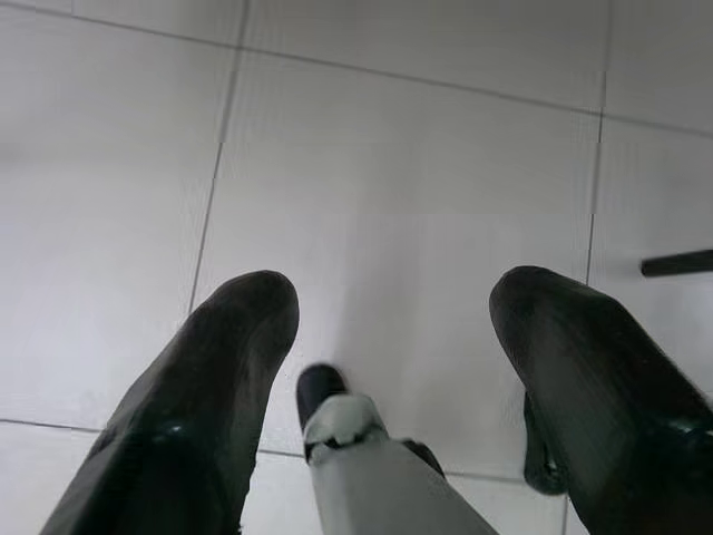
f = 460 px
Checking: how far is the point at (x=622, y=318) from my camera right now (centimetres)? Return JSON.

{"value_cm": 7.1}

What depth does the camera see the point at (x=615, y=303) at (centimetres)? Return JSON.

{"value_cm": 7.5}

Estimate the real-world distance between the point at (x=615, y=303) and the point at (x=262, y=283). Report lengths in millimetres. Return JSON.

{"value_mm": 65}

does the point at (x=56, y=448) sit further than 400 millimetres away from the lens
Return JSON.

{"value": true}

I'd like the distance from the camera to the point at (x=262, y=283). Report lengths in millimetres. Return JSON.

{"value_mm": 92}

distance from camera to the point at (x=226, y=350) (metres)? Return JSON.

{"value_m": 0.067}

